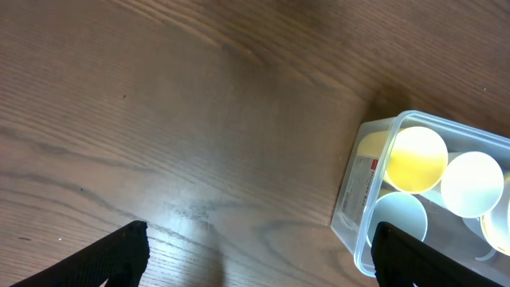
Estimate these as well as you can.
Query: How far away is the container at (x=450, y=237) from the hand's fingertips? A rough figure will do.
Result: Approximately 0.45 meters.
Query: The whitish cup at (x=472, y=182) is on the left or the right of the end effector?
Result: Right.
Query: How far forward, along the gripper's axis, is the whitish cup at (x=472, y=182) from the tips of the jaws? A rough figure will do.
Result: Approximately 0.18 meters.
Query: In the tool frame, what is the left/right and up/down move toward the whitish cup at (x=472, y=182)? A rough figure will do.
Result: 0.25 meters right, 0.10 meters down.
